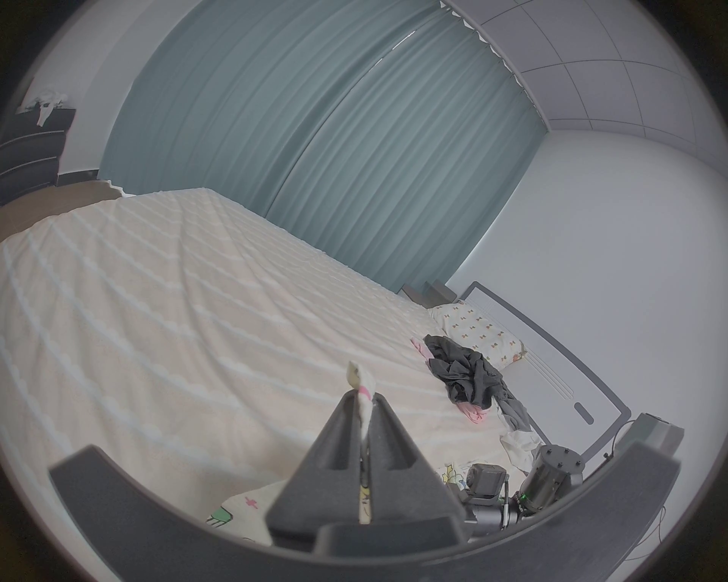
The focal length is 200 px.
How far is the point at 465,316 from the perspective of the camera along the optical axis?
1345mm

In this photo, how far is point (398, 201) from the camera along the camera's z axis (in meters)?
1.402

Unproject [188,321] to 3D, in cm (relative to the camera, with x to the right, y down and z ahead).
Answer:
(-27.6, 4.9, 24.5)

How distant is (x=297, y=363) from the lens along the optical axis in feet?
1.128

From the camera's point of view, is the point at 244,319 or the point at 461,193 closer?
the point at 244,319

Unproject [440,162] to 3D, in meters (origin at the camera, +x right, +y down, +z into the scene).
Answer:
(0.608, -1.010, 1.313)

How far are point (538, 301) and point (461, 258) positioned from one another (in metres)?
0.865

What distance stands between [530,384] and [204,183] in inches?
97.07

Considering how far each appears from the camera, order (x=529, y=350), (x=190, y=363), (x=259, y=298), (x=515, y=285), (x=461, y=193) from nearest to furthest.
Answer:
1. (x=190, y=363)
2. (x=259, y=298)
3. (x=529, y=350)
4. (x=515, y=285)
5. (x=461, y=193)

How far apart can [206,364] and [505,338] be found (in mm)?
1437

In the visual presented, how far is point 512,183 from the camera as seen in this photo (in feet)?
4.966

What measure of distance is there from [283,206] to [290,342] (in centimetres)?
117.8

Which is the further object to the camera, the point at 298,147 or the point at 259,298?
the point at 298,147

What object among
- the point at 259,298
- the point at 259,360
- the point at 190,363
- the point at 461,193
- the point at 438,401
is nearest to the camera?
the point at 190,363

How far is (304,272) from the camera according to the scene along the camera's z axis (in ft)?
2.392

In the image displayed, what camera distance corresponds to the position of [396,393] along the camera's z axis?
44.3cm

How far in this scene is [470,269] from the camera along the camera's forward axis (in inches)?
67.37

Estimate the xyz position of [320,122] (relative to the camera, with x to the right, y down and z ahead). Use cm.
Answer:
(-27.5, -109.0, 101.5)

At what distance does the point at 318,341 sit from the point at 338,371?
8.7 cm

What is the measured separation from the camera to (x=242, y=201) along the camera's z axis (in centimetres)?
114.8

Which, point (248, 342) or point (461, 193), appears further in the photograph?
point (461, 193)

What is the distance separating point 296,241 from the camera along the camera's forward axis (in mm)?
1003

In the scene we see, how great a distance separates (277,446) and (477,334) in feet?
4.365
